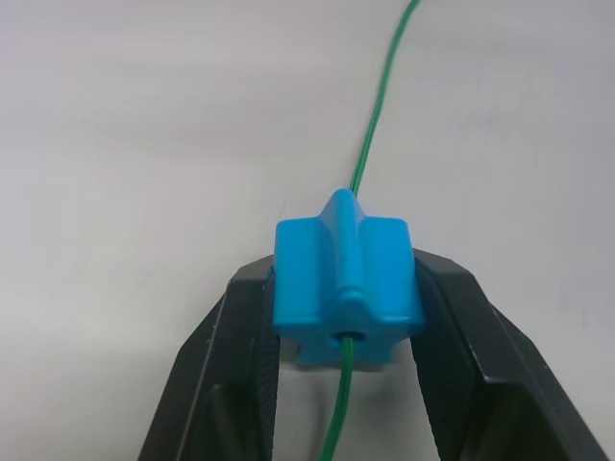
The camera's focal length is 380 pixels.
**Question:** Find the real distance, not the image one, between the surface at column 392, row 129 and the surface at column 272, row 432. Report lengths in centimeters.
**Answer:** 10.5

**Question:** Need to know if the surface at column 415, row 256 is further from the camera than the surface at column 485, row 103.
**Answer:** No

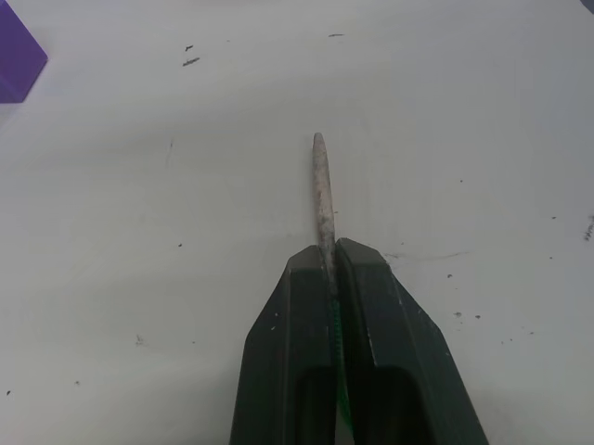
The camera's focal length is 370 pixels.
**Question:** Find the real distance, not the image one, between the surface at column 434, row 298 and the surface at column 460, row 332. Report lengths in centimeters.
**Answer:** 1.0

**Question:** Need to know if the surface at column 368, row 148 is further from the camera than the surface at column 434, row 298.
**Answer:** Yes

